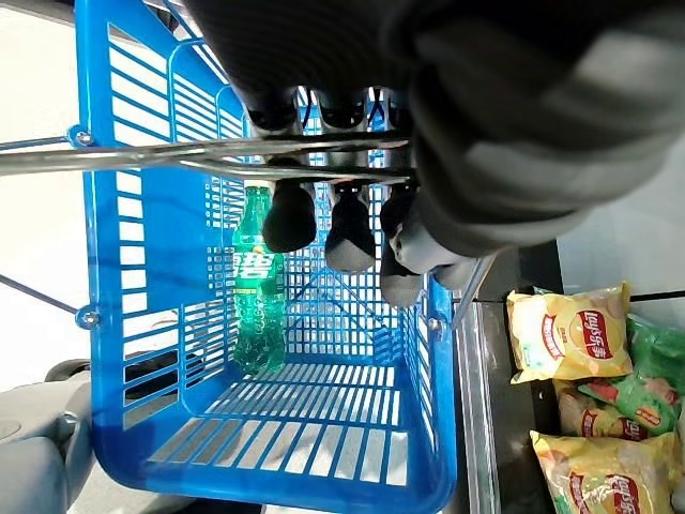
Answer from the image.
Find the distance between the surface at <91, 243> and the camera. I need it in millimetres. Just the number.
223

What's the distance to the surface at <530, 402> from the camera position (millimetres)? Just the number.
598

From the camera, how far is the surface at <593, 434> (millimetres)? Just the number.
558

Compared with the surface at <109, 178>, is the surface at <615, 237> closer to the camera?
nope

How far back from the lens is the surface at <499, 344> (millimetres)? Just the number.
576

